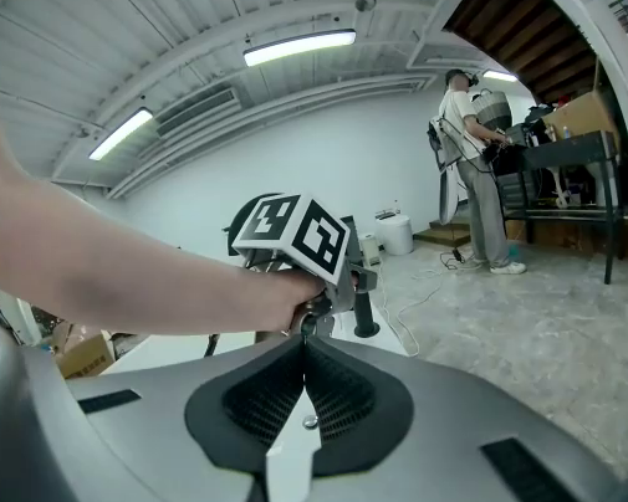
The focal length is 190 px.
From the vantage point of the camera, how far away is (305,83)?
9.721 feet

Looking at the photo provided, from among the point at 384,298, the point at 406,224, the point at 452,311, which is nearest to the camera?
the point at 452,311

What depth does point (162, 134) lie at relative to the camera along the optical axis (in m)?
2.498

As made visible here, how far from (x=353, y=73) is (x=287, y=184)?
2802 mm

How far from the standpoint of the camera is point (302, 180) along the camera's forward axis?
3.586m

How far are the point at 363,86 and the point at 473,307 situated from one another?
13.047 ft

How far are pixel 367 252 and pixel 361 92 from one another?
128.59 inches

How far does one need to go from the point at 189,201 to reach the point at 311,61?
3.783 meters

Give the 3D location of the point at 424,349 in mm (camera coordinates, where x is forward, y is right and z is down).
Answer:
(1082, 726, 656)

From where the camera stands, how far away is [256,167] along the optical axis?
3.513 metres

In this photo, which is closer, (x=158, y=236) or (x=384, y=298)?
(x=384, y=298)

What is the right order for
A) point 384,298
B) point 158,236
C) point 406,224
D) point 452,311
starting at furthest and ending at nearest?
point 158,236, point 406,224, point 384,298, point 452,311

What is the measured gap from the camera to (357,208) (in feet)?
12.182

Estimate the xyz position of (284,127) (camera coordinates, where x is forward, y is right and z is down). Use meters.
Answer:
(3.372, -0.598, -2.547)

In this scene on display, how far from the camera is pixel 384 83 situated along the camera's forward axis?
2825mm

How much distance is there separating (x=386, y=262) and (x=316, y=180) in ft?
6.710

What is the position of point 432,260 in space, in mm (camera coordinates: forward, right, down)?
(2437, 1663, 151)

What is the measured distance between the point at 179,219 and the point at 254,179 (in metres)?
2.014

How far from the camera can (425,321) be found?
1.344m

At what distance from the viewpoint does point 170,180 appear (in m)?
3.508

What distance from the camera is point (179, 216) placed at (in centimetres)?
367.1

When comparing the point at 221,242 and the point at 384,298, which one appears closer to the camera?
the point at 384,298

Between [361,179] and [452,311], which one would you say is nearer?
[452,311]
